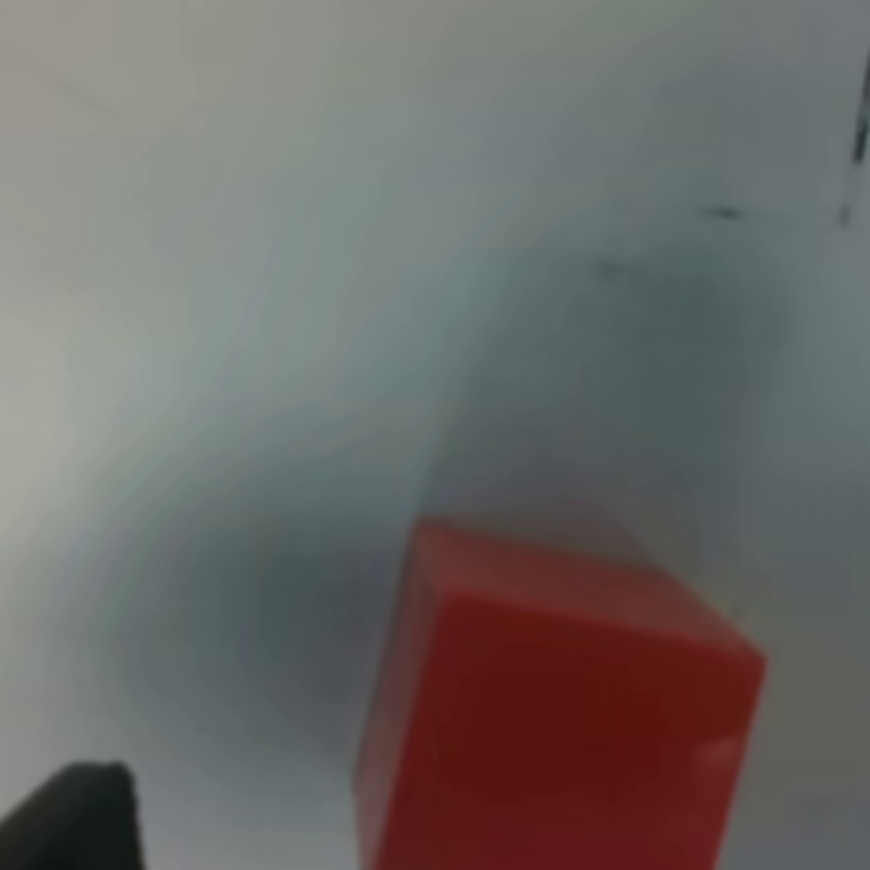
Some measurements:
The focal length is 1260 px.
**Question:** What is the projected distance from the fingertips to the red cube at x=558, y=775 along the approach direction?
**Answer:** 2.1 cm.

